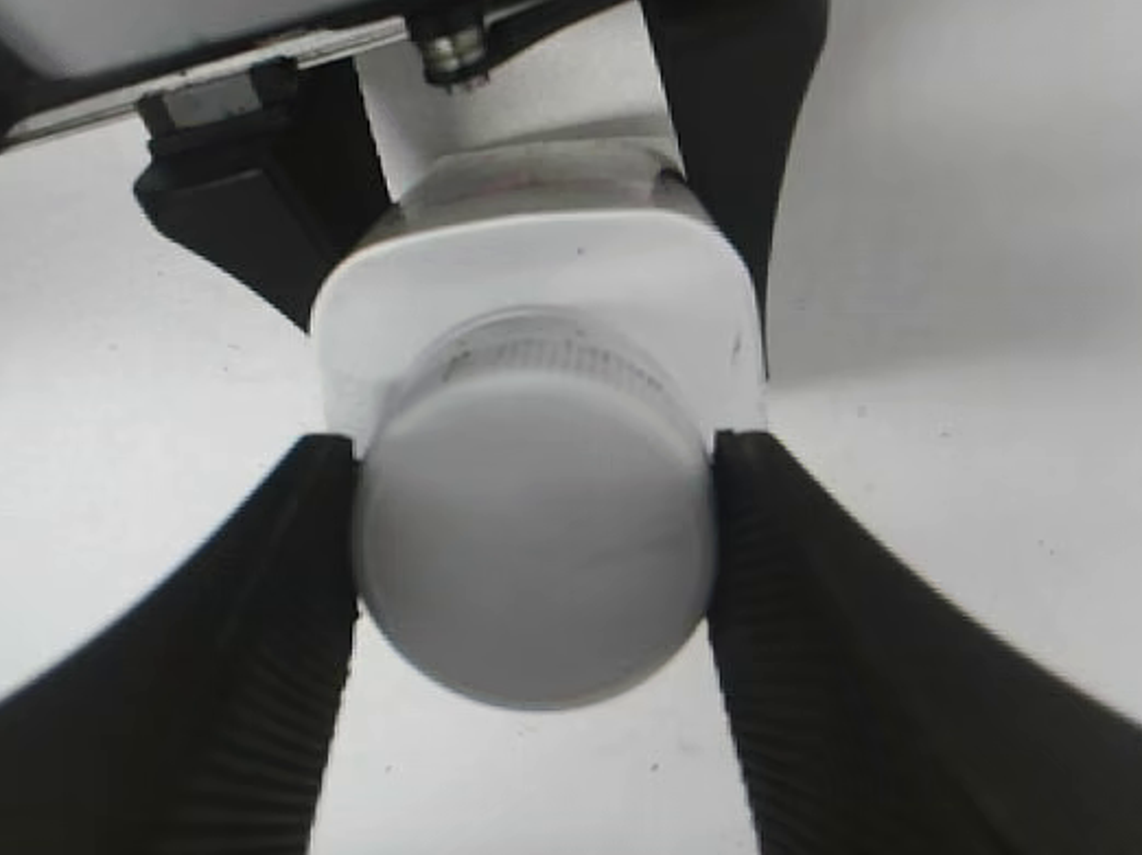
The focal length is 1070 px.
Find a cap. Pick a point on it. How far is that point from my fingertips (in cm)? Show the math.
Where the fingertips would meet: pixel (537, 515), depth: about 12.1 cm
Cap: pixel (532, 539), depth: about 10.7 cm
Ahead = object depth - fingertip depth = 10.7 - 12.1 = -1.4 cm
Right of the fingertips: about 0.0 cm
Down from the fingertips: about -0.1 cm
Total distance = sqrt(ahead^2 + right^2 + down^2) = sqrt((-1.4)^2 + 0.0^2 + (-0.1)^2) = 1.4 cm
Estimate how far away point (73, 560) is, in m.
0.249
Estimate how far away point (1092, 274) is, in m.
0.222
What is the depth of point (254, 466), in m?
0.241
